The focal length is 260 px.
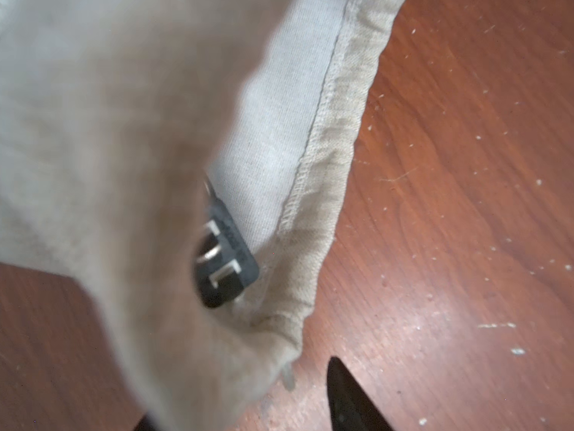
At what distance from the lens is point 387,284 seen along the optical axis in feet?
0.443

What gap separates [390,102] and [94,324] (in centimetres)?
19.4

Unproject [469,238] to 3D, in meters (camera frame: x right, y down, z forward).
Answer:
(0.092, 0.011, 0.138)

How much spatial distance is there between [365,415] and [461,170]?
0.405 feet

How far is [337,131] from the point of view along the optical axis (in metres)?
0.137

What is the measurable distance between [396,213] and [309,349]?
0.080 m

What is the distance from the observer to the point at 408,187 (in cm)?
14.0

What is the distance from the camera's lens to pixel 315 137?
0.135m

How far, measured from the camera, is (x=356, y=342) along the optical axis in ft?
0.433

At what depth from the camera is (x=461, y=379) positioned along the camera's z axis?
0.434ft

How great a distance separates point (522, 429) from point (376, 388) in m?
0.070

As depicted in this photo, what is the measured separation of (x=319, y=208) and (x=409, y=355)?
82mm

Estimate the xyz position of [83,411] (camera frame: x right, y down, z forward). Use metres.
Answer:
(-0.108, 0.097, 0.125)

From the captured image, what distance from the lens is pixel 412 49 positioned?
0.145 m

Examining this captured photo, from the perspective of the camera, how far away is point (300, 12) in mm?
139

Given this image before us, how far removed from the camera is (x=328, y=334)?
5.20 inches

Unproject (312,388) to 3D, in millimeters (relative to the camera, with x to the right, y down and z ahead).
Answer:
(12, 82, 130)

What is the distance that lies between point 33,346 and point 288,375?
0.139 metres
